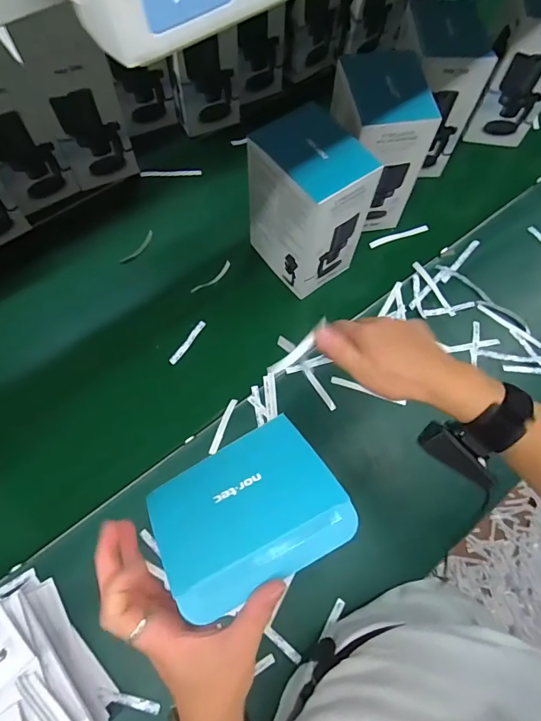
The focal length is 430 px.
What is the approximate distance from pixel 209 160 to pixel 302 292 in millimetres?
357

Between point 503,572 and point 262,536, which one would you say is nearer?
point 262,536

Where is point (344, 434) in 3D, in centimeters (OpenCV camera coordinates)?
(11.4, 11.4, 66.4)

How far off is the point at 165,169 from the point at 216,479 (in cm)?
70.1

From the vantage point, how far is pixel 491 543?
4.144 ft

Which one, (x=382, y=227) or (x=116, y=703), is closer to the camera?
(x=116, y=703)

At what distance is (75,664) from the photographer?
0.526 meters

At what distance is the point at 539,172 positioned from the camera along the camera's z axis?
90.2cm

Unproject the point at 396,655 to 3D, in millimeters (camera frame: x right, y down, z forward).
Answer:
(109, 254, 370)

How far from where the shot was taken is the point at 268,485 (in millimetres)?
356

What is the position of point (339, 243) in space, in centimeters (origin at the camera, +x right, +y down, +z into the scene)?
(10.7, -18.1, 66.4)

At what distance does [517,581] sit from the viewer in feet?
4.004

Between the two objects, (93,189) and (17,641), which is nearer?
(17,641)

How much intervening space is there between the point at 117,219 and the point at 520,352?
0.760 m

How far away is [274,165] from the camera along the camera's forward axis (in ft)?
1.841

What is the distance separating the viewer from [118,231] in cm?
82.1

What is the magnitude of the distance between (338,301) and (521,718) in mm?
700

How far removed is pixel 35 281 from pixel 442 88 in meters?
0.779

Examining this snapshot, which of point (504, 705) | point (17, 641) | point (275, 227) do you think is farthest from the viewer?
point (275, 227)

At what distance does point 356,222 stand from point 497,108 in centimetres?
44.8

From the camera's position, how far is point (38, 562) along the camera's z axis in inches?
22.62

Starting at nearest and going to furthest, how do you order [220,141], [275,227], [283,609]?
[283,609] < [275,227] < [220,141]

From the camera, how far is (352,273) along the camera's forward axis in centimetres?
88.1
